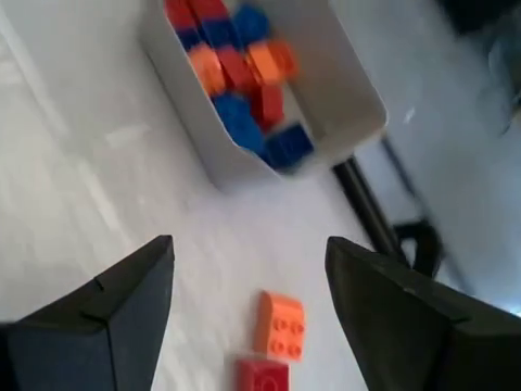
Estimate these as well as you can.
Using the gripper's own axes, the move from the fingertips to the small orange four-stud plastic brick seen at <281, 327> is 42 mm right, 136 mm down and 123 mm forward.
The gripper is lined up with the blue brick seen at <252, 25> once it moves 24 mm right and 88 mm up.
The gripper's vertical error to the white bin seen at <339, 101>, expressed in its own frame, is 23 mm up.
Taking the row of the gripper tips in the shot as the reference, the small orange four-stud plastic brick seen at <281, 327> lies below it.
